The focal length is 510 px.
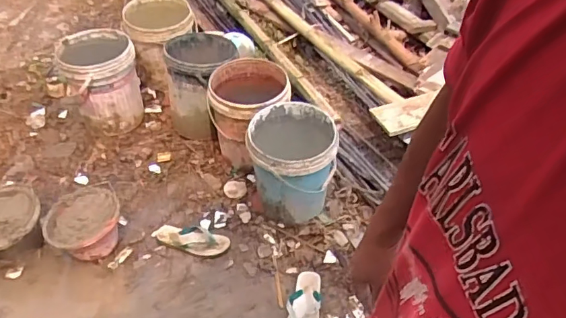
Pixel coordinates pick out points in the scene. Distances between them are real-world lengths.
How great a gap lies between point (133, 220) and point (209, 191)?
30.0cm

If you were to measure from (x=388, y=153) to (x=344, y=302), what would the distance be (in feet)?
2.513

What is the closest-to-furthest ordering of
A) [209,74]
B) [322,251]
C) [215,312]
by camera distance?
[215,312]
[322,251]
[209,74]

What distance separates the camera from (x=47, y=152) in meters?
2.091

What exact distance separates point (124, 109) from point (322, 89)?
914 millimetres

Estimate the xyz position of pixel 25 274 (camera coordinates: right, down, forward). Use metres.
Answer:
(-0.837, 0.376, 1.660)

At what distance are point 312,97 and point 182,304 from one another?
1140mm

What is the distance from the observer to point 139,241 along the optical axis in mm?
1789

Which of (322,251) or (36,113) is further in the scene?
(36,113)

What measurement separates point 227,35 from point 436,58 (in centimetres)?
98.9

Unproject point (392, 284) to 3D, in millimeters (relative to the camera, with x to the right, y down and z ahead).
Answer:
(88, 101, 406)

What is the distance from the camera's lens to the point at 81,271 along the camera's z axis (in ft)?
5.454

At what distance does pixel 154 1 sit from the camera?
2370mm

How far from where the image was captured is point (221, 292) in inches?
65.09

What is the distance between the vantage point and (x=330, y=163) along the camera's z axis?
1.734m

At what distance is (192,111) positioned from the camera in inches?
83.47

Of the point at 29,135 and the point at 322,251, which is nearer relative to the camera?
the point at 322,251

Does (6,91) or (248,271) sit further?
(6,91)

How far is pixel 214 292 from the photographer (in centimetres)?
165.3

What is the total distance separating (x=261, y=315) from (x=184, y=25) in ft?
4.441

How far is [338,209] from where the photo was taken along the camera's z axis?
1.917 m

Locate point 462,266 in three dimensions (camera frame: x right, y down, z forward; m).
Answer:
(0.107, 0.064, 0.302)

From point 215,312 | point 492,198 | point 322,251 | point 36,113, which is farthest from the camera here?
point 36,113
